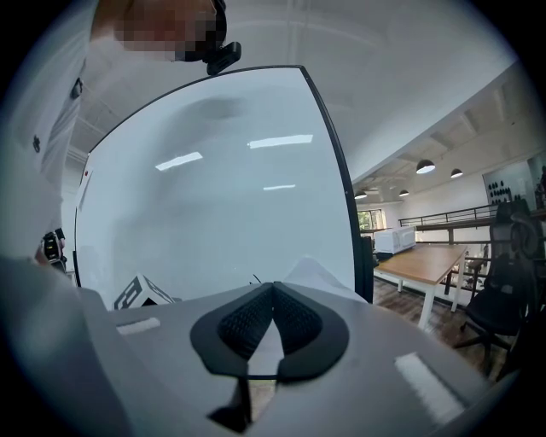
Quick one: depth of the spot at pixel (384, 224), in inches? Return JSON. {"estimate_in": 126.1}
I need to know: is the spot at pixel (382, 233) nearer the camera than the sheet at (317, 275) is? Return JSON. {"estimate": false}
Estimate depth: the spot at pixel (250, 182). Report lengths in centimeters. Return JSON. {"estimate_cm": 24.3}
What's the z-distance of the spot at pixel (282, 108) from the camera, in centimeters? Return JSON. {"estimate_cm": 26.5}
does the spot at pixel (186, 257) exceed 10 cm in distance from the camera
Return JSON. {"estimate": true}
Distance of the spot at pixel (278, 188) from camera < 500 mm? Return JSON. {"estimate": true}
